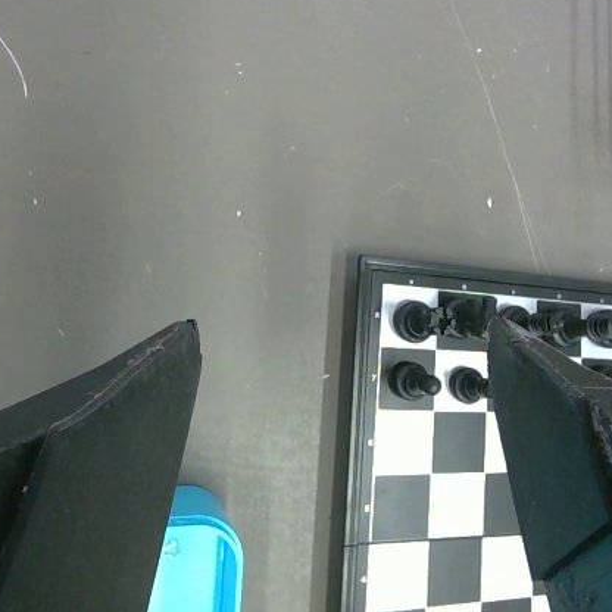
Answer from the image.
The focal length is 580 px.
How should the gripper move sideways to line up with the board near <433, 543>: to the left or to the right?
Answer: right
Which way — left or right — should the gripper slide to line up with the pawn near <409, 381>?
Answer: right
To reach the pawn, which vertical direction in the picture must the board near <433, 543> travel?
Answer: up
